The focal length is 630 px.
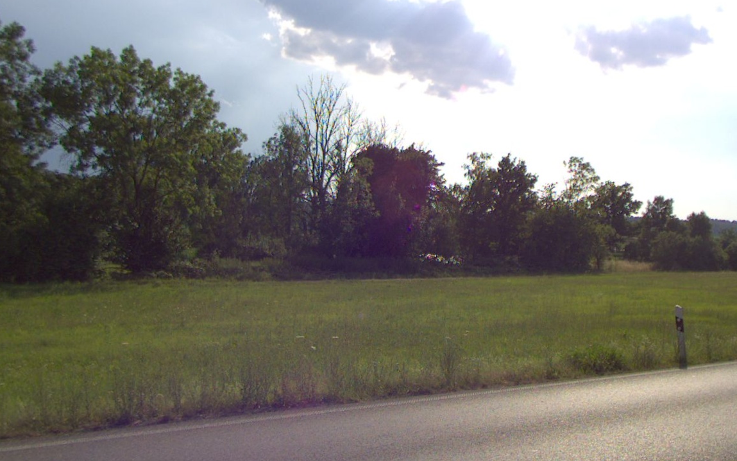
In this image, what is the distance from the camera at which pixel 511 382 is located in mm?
8507

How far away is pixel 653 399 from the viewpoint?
23.8ft

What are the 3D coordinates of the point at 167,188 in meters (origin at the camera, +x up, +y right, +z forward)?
(2.71, -13.56, 43.32)

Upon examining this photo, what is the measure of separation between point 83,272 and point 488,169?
155ft

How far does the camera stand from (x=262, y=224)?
61848 millimetres

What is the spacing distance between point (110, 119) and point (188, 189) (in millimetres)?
5475

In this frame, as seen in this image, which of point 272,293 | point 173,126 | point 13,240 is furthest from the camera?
point 173,126

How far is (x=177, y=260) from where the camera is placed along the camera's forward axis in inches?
1584

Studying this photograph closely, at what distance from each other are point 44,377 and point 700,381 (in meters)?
9.22

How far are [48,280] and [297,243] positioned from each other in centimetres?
2774

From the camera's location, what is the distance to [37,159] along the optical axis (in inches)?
1640

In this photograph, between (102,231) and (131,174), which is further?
(131,174)

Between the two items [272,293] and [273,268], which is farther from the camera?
[273,268]

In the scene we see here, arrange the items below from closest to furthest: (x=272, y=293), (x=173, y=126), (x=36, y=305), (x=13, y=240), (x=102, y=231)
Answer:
(x=36, y=305) → (x=272, y=293) → (x=13, y=240) → (x=102, y=231) → (x=173, y=126)

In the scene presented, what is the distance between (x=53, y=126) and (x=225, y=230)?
20357 mm

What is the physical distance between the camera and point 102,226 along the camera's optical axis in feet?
122

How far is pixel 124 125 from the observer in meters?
36.1

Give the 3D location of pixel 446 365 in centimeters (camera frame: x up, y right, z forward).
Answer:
(-188, 114, 903)

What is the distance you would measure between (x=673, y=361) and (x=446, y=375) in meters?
4.62

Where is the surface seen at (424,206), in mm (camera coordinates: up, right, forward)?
(2101, 5142, 58075)

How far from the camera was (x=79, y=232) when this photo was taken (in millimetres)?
36012

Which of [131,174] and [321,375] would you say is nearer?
[321,375]

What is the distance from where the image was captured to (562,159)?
77103 mm
